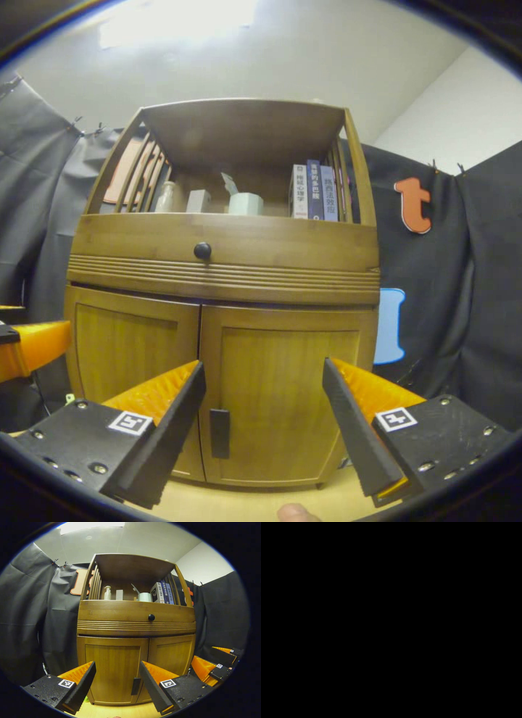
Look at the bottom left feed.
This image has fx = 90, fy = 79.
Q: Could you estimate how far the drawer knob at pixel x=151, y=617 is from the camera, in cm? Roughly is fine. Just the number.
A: 32
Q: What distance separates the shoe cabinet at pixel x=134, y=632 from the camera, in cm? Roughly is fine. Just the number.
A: 31
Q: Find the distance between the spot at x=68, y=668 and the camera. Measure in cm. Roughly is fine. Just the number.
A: 47
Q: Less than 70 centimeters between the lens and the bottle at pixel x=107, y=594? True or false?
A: true
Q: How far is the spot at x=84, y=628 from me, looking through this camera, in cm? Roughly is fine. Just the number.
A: 28
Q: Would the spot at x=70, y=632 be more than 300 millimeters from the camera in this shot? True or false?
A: true
